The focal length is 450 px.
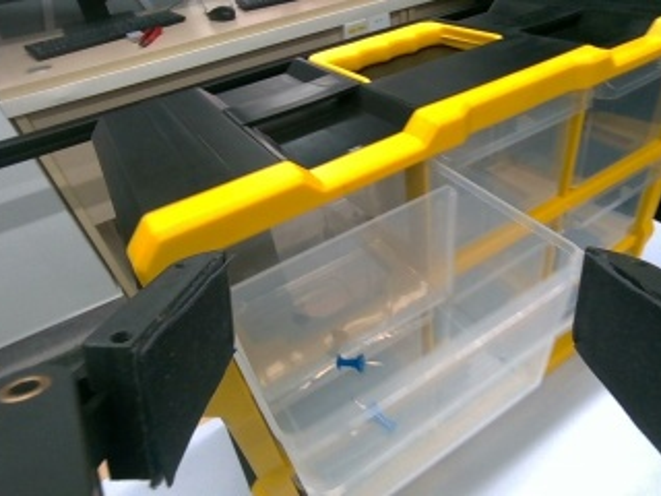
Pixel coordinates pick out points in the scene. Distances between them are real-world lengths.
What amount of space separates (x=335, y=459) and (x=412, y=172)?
143mm

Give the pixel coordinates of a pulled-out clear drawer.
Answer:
[405,342]

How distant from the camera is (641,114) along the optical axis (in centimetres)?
30.5

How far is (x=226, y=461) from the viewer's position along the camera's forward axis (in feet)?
1.377

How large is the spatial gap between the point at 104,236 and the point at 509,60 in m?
1.379

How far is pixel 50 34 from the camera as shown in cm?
149.5

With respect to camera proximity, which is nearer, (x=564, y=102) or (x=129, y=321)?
(x=129, y=321)

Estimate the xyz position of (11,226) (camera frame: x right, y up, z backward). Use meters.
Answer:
(-0.854, 0.058, -1.242)

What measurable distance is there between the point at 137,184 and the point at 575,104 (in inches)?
9.02

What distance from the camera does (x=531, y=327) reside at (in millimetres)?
138

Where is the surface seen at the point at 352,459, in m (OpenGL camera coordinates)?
(0.006, -0.057, -0.120)

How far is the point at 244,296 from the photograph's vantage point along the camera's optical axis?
6.75 inches

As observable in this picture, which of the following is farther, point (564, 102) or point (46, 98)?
point (46, 98)

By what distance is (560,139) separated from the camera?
26.6cm

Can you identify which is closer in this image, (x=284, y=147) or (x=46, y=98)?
(x=284, y=147)

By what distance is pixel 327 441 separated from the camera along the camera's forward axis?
11.3 centimetres

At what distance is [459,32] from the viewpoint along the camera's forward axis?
12.03 inches

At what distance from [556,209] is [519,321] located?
198mm
